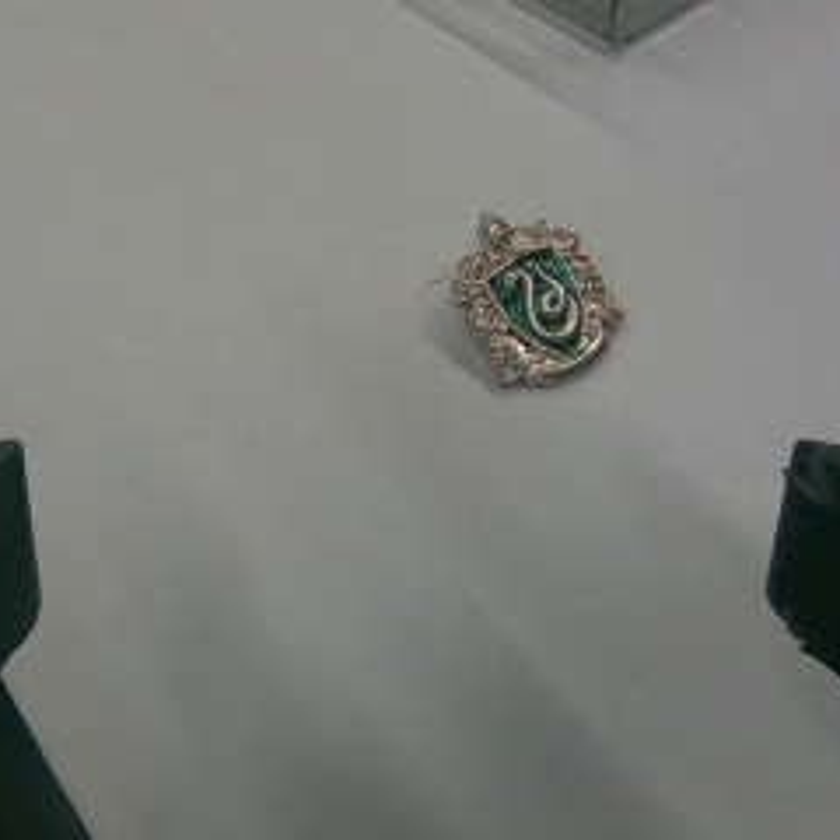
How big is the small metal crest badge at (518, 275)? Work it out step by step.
True span ≈ 3.8 cm
Endpoints: (484, 219), (576, 368)
Apparent span = sqrt((576 - 484)^2 + (368 - 219)^2) = 175 px
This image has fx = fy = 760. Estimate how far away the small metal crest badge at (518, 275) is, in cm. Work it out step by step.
Depth = focal length * true span / apparent span = 760 * 3.8 / 175 = 16.5 cm
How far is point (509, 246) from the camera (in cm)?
16.4
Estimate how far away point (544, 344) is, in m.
0.161
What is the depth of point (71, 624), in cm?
14.2
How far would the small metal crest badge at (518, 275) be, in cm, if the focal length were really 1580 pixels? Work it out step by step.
Depth = focal length * true span / apparent span = 1580 * 3.8 / 175 = 34.3 cm
